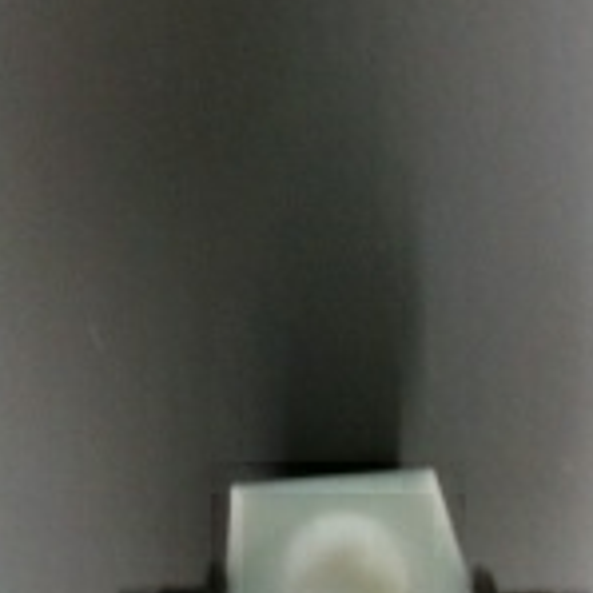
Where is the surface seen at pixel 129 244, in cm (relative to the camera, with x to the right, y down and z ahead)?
(-2.6, -0.5, 9.8)

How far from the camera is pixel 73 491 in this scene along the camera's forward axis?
104mm

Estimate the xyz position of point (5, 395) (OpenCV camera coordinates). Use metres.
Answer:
(-0.046, 0.009, 0.101)

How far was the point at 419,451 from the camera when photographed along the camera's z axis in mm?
104

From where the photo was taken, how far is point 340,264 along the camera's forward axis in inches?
3.91

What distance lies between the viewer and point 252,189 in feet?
0.319

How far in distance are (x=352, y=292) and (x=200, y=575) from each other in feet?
0.122

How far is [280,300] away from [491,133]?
0.118ft

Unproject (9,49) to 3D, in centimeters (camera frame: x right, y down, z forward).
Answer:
(-4.2, -2.0, 9.4)

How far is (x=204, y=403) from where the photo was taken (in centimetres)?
10.2

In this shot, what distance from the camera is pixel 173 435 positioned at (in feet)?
0.337

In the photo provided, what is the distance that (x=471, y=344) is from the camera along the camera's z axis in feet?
0.333

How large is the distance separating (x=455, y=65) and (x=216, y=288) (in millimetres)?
42

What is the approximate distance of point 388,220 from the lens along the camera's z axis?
0.322 ft

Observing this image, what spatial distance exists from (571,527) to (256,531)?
0.189ft

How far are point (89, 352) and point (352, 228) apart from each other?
4.3 centimetres

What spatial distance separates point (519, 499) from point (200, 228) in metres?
0.059

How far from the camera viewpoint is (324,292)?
100 millimetres
